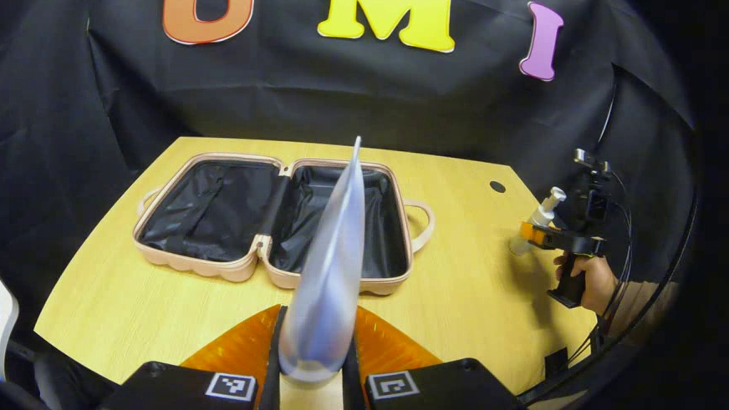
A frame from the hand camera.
[request] what depth is the pale wooden table at 467,282 at
[reply] about 44.8cm
[request] what depth is the spot at pixel 337,103 at
[reply] about 59.9cm
[request] what depth is the spot at pixel 103,187 at
[reply] about 50.1cm
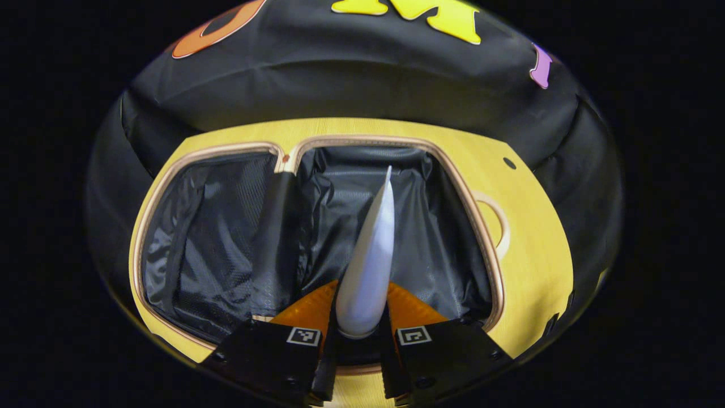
[request] what depth is the spot at pixel 266,174 at
[reply] about 20.1cm
[request] what depth is the spot at pixel 397,175 at
[reply] about 28.8cm
[request] what depth is the spot at pixel 316,297 at
[reply] about 10.7cm
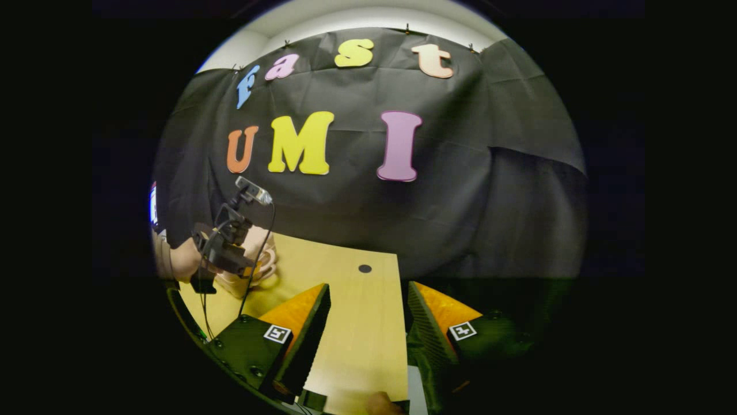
[request] what depth is the spot at pixel 519,242 at
[reply] about 64.8cm
[request] what depth is the spot at pixel 516,211 at
[reply] about 63.7cm
[request] what depth is the spot at pixel 399,251 at
[reply] about 88.2cm
